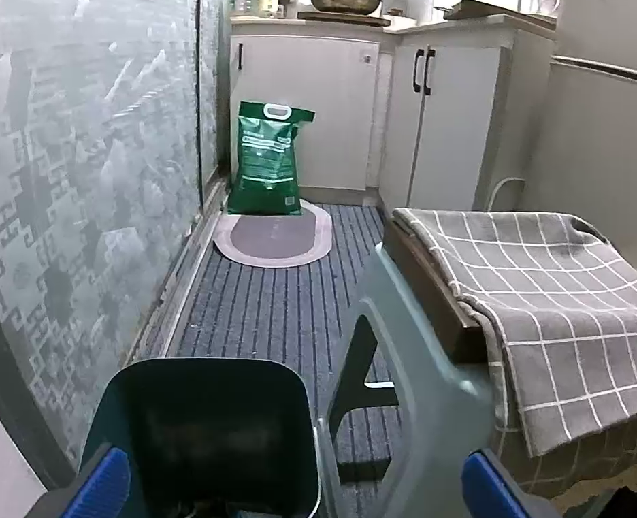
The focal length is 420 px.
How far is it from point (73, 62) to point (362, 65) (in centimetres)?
121.0

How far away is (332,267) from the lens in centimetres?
123.2

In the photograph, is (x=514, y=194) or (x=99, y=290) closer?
(x=99, y=290)

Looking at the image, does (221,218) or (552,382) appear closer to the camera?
(552,382)

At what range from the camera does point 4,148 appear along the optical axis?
29.3cm

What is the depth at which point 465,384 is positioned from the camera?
0.797 feet

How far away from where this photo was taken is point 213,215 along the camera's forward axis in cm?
132.0

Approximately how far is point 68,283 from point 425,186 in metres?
0.882

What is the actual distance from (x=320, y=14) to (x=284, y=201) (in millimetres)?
723

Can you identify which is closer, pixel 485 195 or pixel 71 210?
pixel 71 210

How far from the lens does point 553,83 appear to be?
0.575 m

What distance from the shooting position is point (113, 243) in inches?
22.41

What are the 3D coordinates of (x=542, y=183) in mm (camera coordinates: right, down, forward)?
(377, -141, 631)

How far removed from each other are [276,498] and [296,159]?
4.210ft

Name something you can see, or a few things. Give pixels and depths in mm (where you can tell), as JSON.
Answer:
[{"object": "dark teal trash bin", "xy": [201, 445], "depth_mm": 488}, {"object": "frosted patterned sliding door", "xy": [79, 105], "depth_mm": 429}, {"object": "grey-green plastic stool", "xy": [404, 425]}, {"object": "grey checked cloth", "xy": [567, 316], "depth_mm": 262}, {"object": "green sack", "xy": [267, 159], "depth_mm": 1465}]

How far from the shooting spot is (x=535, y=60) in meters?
0.611

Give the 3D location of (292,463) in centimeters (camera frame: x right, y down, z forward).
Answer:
(-3.1, 25.8, 48.5)

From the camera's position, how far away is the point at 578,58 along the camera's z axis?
0.500 meters
